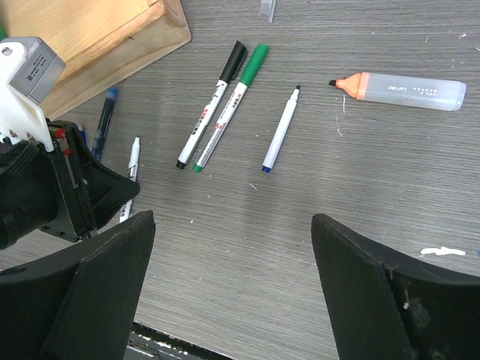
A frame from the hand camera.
What is the lateral distance, with direction, from the gripper tips to the green cap at (259, 55)?
[A] left 2.4cm [B] right 2.4cm
B

How far should the end effector advance along its axis to be level with the green cap at (259, 55)?
[A] 19.4cm [B] 27.3cm
A

